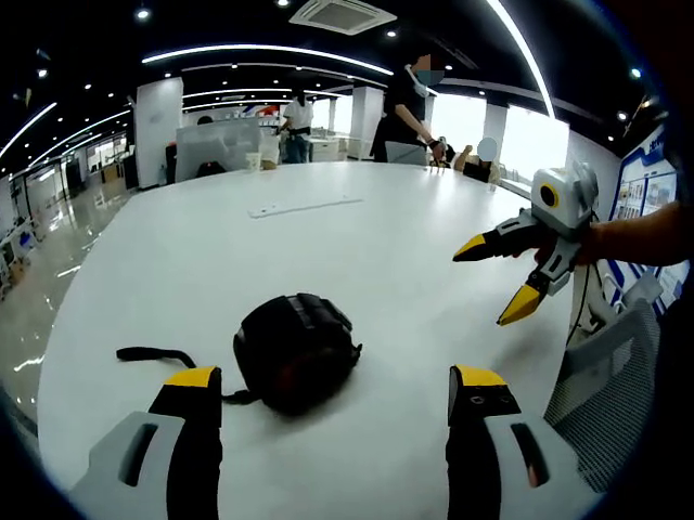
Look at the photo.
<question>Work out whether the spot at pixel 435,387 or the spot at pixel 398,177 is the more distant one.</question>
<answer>spot at pixel 398,177</answer>
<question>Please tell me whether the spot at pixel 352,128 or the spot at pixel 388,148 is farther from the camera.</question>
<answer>spot at pixel 352,128</answer>
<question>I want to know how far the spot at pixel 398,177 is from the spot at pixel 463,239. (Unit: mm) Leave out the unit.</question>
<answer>641</answer>
